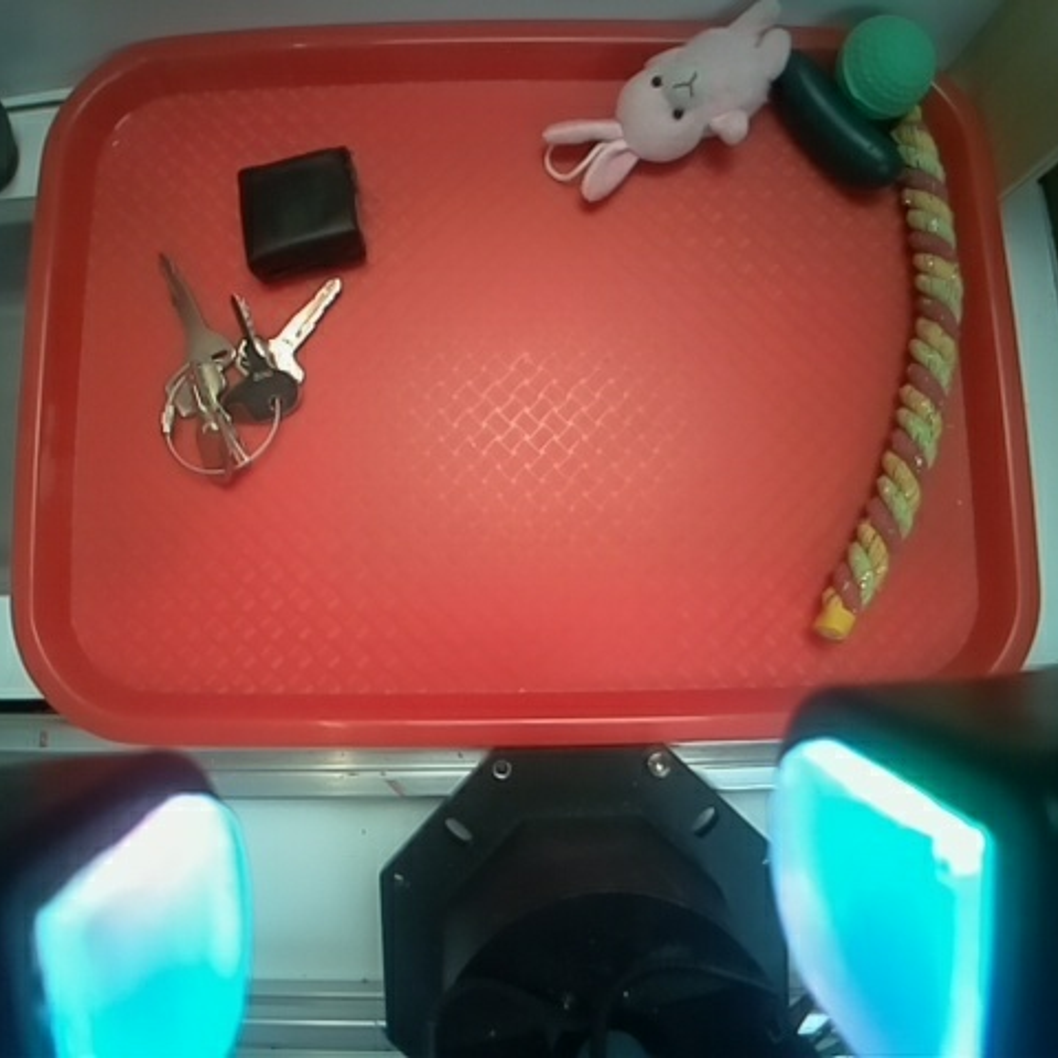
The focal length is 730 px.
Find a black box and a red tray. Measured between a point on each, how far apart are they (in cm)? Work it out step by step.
Black box: at (303, 212), depth ≈ 28.4 cm
Red tray: at (508, 640), depth ≈ 29.3 cm
Offset in the image plane ≈ 18.9 cm
Depth offset = 29.3 - 28.4 = 0.9 cm
Distance = √(offset in the image plane² + depth offset²) = √(18.9² + 0.9²) = 18.9 cm
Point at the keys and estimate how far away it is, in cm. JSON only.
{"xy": [261, 397], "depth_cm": 29.8}
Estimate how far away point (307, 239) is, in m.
0.284
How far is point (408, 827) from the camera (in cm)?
28.6
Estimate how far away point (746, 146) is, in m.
0.315
